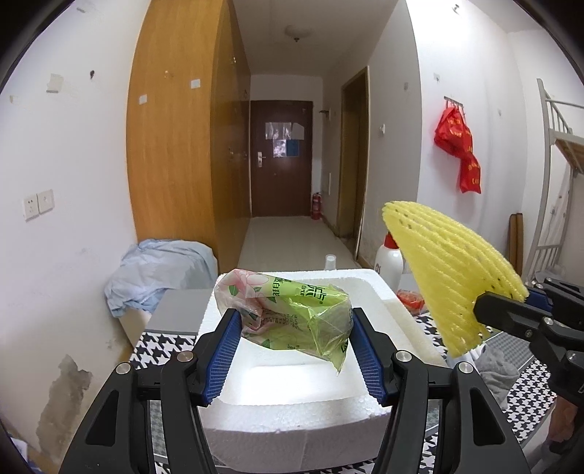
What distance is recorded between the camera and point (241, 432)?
8.7 centimetres

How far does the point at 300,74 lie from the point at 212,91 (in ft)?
9.444

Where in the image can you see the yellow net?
(452,277)

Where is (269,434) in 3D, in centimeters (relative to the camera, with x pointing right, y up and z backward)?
(-1.3, -9.5, -8.9)

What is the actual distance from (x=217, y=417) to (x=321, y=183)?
379.3 cm

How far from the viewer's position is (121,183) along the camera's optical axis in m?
1.023

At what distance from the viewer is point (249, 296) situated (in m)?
0.112

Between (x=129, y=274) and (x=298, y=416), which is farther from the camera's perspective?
(x=129, y=274)

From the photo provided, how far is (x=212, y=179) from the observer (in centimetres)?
122.6

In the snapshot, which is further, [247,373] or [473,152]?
[473,152]

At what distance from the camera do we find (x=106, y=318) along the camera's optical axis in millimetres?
852

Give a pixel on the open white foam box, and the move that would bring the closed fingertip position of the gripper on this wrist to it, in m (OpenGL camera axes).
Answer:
(292,412), offset (-0.001, -0.051, 0.031)

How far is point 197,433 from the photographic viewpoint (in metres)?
0.042

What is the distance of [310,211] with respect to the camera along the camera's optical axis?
12.819ft

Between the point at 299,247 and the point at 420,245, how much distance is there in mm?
2536

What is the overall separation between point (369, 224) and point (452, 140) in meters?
1.128

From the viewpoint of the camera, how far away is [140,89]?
33.80 inches

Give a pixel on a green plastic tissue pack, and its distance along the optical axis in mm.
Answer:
(292, 315), 104 mm

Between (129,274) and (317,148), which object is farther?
(317,148)

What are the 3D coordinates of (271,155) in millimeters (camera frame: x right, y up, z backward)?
(-376, 1623, -3456)
